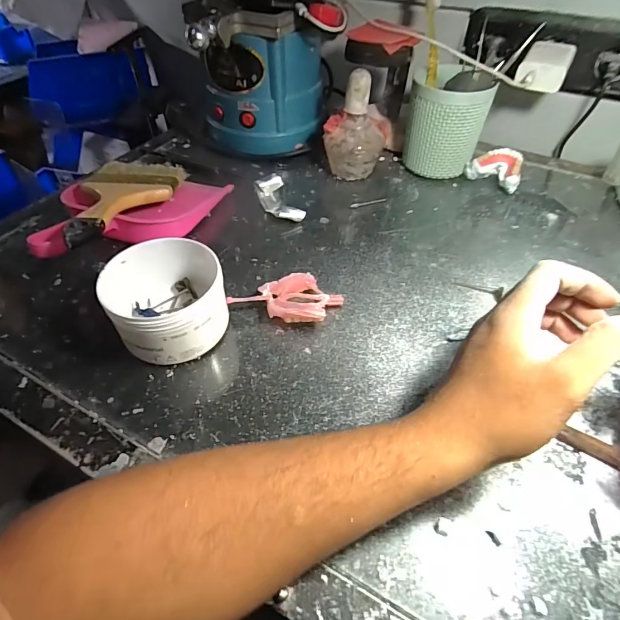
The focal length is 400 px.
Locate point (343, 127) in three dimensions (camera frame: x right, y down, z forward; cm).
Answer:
(4.1, -22.3, 49.3)

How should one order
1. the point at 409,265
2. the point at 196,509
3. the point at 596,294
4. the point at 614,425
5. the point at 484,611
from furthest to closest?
the point at 409,265 → the point at 614,425 → the point at 596,294 → the point at 484,611 → the point at 196,509

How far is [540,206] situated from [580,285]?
0.940 ft

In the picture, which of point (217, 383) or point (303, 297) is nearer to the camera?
point (217, 383)

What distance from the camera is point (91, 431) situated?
295mm

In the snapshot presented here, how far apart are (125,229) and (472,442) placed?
38.4 cm

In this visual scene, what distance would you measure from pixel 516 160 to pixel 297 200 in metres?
0.282

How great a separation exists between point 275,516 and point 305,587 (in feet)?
0.225

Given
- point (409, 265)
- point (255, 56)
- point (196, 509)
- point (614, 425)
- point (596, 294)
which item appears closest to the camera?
point (196, 509)

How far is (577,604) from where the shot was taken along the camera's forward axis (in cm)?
22.3

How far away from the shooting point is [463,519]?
25.3 centimetres

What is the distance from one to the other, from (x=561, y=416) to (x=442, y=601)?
0.124m

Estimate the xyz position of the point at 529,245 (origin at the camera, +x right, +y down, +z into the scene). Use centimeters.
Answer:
(23.9, -7.0, 44.0)

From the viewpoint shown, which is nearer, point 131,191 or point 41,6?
point 131,191

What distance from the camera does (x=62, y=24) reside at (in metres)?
0.780

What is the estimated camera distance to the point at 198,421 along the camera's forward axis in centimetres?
29.7

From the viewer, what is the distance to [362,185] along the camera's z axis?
522 mm

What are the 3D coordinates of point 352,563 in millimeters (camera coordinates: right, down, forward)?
(25, 150, 238)

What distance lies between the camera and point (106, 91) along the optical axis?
76.3 centimetres

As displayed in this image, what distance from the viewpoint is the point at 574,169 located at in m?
0.568

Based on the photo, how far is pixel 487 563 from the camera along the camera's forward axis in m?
0.236

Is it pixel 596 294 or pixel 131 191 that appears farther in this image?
pixel 131 191

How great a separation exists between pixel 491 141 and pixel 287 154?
0.314 metres
